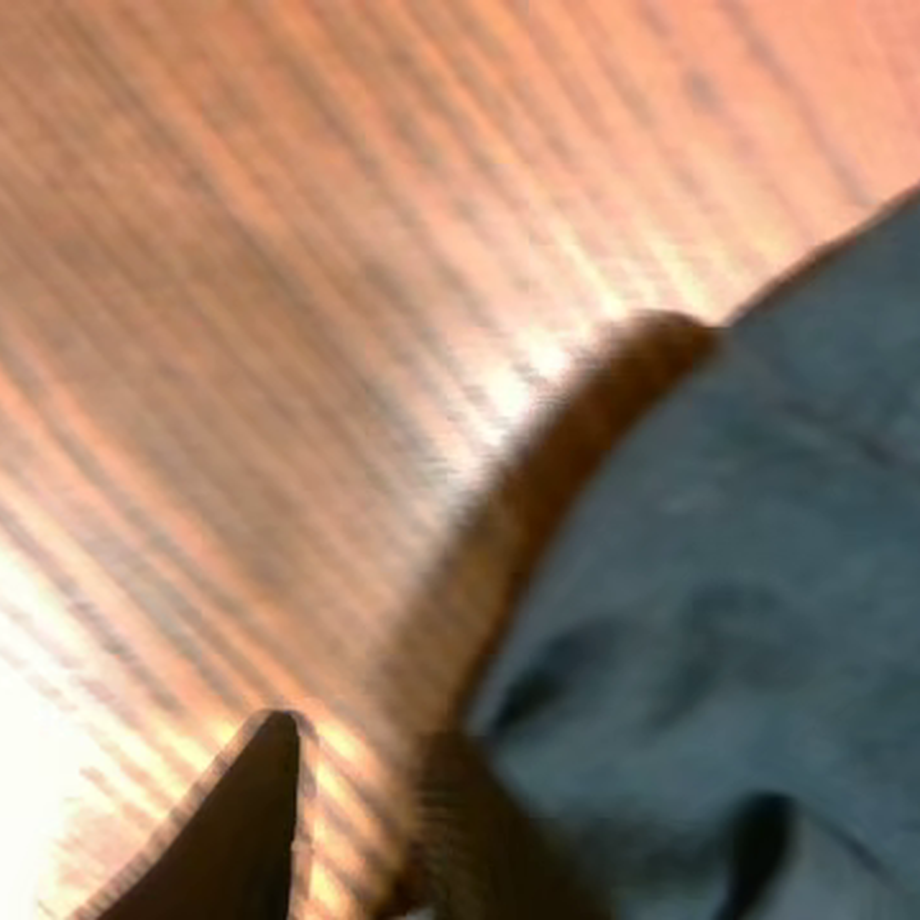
What forward advance puts the fingertips level with the fabric at (829, 716)?
A. 4.3 cm B. 7.2 cm C. 2.5 cm
-> A
The fabric at (829, 716) is on the left or the right of the end effector?
A. left B. right
-> B
